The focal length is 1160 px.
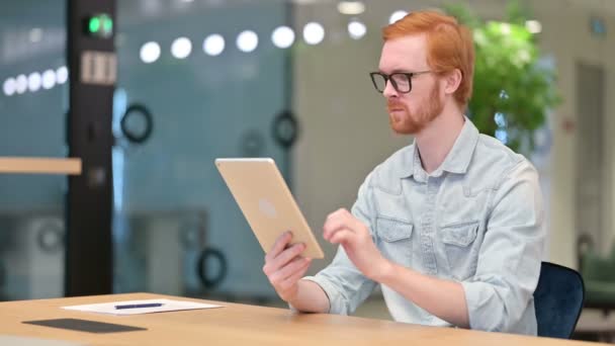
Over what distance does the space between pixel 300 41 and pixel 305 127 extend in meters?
0.50

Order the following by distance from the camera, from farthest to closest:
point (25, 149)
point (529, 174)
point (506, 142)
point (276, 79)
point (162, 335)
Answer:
point (506, 142), point (276, 79), point (25, 149), point (529, 174), point (162, 335)

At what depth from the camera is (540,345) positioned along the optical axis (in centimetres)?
196

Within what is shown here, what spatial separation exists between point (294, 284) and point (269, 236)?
0.15 m

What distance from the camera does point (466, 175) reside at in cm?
255

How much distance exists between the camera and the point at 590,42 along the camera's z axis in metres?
8.87

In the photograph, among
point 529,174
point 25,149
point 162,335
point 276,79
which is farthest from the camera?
point 276,79

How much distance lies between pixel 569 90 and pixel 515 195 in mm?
6522

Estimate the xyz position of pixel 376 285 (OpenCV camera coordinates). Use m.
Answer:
(0.17, 0.28, 2.85)

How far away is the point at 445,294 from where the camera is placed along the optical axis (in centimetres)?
230

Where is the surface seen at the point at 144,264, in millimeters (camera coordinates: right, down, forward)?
(-824, 462, 5859)

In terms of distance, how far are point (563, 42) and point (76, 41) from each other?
443cm

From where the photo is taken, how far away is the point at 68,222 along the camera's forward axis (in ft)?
17.7

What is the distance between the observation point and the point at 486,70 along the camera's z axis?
7645mm

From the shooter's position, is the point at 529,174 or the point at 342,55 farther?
the point at 342,55

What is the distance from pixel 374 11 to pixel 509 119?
1299 mm

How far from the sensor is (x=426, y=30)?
255 centimetres

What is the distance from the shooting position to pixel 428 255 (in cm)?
258

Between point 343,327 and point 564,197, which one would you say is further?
point 564,197

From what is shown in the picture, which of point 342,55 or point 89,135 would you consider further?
point 342,55

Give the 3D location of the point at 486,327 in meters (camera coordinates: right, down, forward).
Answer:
(0.36, 0.31, 2.32)

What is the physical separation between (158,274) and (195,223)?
15.4 inches

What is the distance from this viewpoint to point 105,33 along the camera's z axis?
5.46m
